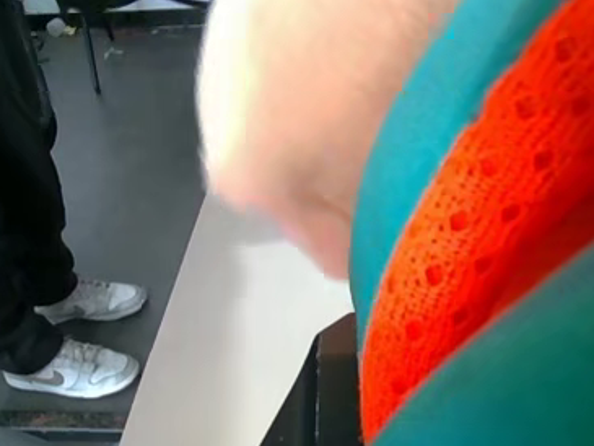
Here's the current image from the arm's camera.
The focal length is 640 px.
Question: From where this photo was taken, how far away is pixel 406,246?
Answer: About 6.6 cm.

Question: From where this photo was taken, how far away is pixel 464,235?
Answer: About 6.6 cm.

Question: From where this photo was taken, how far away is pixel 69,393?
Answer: About 100.6 cm.

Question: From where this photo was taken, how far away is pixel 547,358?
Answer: About 6.1 cm.

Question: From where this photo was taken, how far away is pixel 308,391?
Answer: About 7.6 cm.

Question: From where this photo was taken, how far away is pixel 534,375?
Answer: About 6.0 cm.

